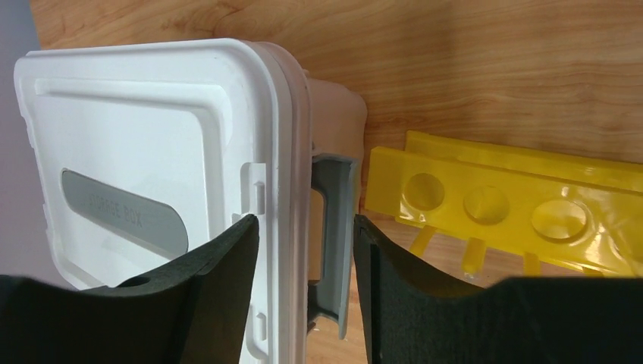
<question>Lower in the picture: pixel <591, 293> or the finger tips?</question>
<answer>pixel <591, 293></answer>
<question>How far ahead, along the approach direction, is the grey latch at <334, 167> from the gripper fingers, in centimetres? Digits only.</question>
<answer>4.1</answer>
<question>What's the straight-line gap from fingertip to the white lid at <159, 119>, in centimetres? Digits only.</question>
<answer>10.1</answer>
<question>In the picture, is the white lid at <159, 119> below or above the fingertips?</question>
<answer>above</answer>
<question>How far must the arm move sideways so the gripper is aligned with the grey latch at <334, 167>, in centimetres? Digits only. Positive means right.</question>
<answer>1.4</answer>
